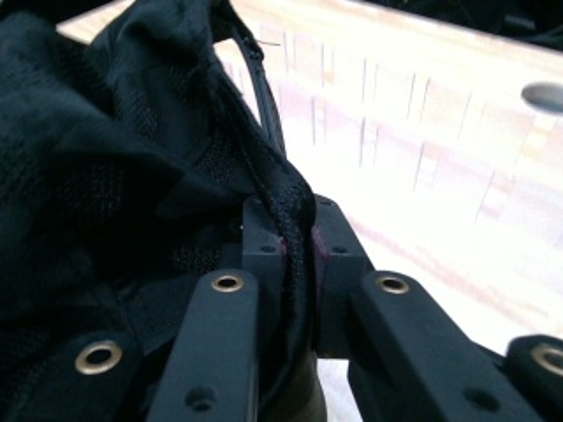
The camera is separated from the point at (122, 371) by 5.2 centimetres.
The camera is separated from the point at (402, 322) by 6.2 centimetres.
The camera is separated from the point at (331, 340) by 8.5 centimetres.
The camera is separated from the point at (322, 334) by 8.5 centimetres.
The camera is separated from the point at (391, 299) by 6.8 centimetres.
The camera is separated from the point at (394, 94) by 37.3 centimetres.
